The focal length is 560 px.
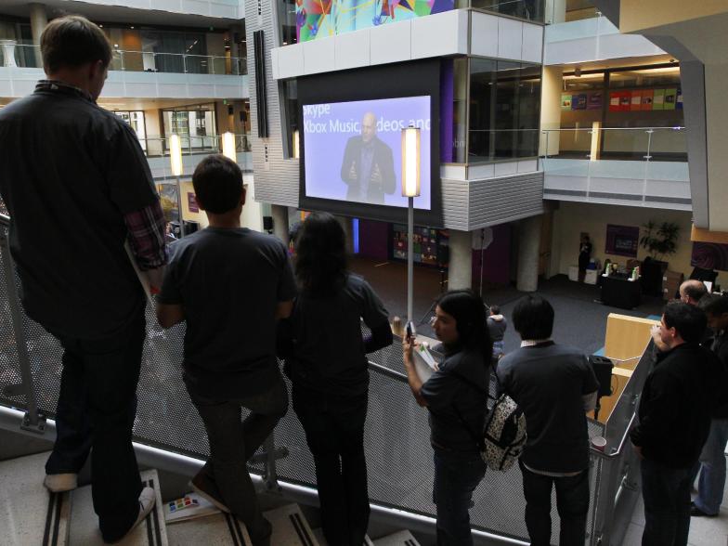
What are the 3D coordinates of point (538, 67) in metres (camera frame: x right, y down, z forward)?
(4.41, -5.21, 14.17)

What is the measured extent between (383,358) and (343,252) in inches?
78.3

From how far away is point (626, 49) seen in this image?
43.2 ft

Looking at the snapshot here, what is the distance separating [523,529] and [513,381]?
5.36 ft

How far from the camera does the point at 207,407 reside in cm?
199

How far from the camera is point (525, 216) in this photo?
14440mm

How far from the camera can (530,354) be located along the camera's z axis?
2.64 metres

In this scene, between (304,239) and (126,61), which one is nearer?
(304,239)

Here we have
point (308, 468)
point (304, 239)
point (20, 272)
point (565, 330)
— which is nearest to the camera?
point (20, 272)

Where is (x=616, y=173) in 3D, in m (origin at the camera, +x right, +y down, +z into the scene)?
(5.84, -2.31, 12.99)

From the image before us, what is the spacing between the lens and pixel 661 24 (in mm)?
2642

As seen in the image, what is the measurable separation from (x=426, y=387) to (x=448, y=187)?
1106cm

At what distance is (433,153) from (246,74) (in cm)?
1350

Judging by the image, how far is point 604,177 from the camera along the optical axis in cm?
1323

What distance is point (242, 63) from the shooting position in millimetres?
23480

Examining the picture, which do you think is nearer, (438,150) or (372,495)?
(372,495)

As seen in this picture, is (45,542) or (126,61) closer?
(45,542)

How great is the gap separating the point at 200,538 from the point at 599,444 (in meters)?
1.99

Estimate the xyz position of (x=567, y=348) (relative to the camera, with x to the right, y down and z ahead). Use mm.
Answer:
(976, 363, 2679)

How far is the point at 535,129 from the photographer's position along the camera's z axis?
46.9 ft

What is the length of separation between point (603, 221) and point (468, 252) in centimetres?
505

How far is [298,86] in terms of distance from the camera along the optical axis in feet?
53.1

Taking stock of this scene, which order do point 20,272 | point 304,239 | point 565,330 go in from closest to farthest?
point 20,272 < point 304,239 < point 565,330
